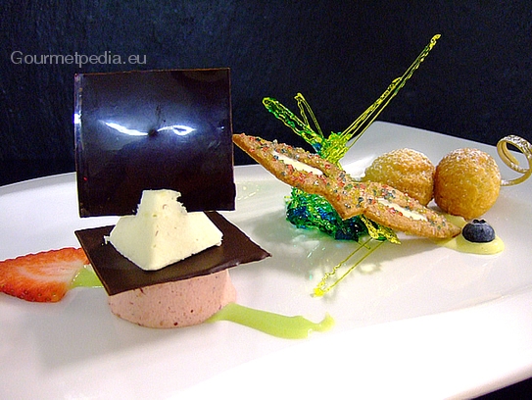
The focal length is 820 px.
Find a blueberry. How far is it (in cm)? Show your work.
Position in the image: (478, 231)
Opposite edges: (461, 229), (494, 233)
Size in the image = √((494 - 461)² + (233 - 229)²) = 33 px
Actual size ≈ 1.5 cm
Distance = focal length · actual size / size in the image = 820 · 1.5 / 33 = 37.3 cm
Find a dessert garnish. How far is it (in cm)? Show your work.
Position in the image: (333, 154)
Opposite edges: (323, 293), (433, 36)
Size in the image = √((433 - 323)² + (293 - 36)²) = 280 px
Actual size ≈ 13.6 cm
Distance = focal length · actual size / size in the image = 820 · 13.6 / 280 = 39.8 cm
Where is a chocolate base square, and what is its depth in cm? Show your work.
Position in the image: (179, 271)
Opposite edges: (91, 263), (266, 251)
Size in the image = √((266 - 91)² + (263 - 251)²) = 175 px
Actual size ≈ 6.7 cm
Distance = focal length · actual size / size in the image = 820 · 6.7 / 175 = 31.4 cm
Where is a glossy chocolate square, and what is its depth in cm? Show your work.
Position in the image: (153, 139)
Opposite edges: (76, 145), (231, 131)
Size in the image = √((231 - 76)² + (145 - 131)²) = 156 px
Actual size ≈ 6.0 cm
Distance = focal length · actual size / size in the image = 820 · 6.0 / 156 = 31.5 cm
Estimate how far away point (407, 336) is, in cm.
30.6
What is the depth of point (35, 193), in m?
0.416
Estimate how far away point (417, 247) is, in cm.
38.7
